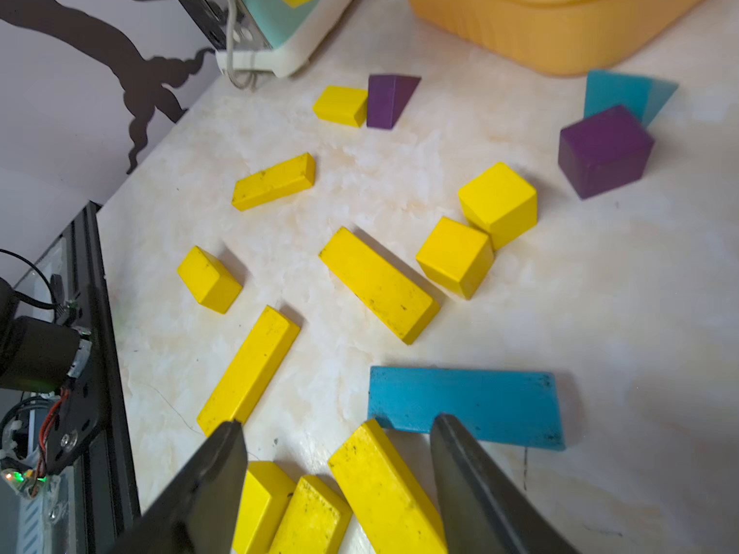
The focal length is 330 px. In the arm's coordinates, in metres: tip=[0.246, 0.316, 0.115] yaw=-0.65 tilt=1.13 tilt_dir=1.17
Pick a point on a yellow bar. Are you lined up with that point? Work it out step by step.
Yellow bar: pixel (387, 491)
Spot straight below the gripper: (428, 462)
Offset right in the picture ≈ -0.015 m
Offset up in the picture ≈ -0.011 m
Picture right, in the arm's axes = (cos(yaw), sin(yaw)) = (cos(-0.65), sin(-0.65)) = (0.796, -0.605)
Picture up, in the arm's axes = (-sin(yaw), cos(yaw)) = (0.605, 0.796)
Move = offset right × picture right + offset up × picture up = -0.015 × (0.796, -0.605) + (-0.011) × (0.605, 0.796) = (-0.019, 0.000) m
New position = tip + move = (0.246, 0.316) + (-0.019, 0.000) = (0.227, 0.316) m
Length of the move = √((-0.019)² + 0.000²) = 0.019 m
Lined up (within 0.02 m)? 0.019 < 0.02, so yes
